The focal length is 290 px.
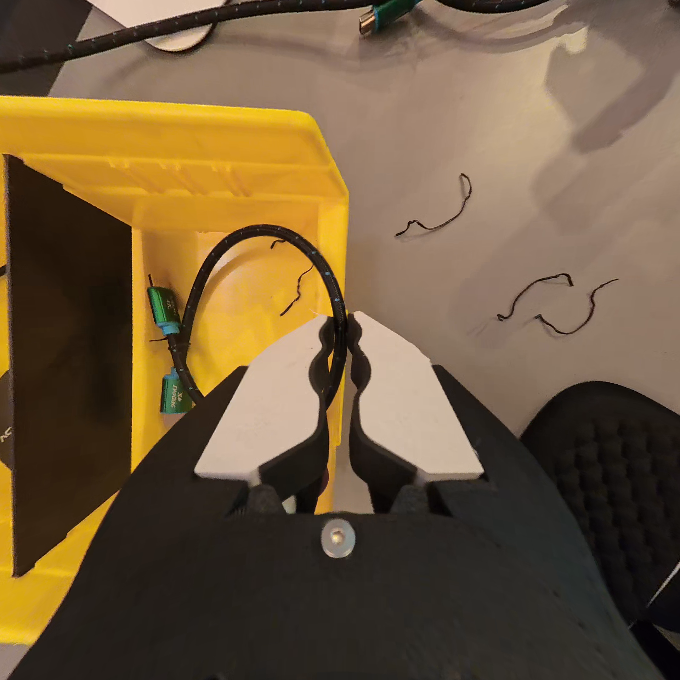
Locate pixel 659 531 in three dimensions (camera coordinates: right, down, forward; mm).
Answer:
(216, 130, 193)

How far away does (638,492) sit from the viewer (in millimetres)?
192

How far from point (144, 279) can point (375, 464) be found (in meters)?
0.212

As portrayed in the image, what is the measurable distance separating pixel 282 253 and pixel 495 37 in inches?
7.94

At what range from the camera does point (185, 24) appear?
18.5 cm

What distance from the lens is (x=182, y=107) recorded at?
0.328ft

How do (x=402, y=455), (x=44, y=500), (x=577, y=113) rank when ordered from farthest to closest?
(x=577, y=113) > (x=44, y=500) > (x=402, y=455)

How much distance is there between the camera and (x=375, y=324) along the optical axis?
4.50 inches

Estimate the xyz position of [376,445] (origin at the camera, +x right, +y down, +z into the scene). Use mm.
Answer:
(9, 25, 68)

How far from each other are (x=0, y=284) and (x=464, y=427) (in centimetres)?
31.7

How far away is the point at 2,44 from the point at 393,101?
0.276 metres

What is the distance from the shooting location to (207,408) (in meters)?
0.078

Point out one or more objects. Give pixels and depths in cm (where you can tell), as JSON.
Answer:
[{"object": "yellow bin", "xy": [235, 147], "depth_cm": 11.4}, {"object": "loose green plug", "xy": [382, 15], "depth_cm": 17.9}, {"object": "black braided HDMI cable", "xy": [257, 231]}]

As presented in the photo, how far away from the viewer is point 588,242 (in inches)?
7.79

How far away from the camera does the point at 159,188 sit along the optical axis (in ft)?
0.483

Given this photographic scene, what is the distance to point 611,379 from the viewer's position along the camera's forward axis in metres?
0.204

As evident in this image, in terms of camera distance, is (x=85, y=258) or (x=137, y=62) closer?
(x=85, y=258)

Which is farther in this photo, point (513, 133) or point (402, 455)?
point (513, 133)
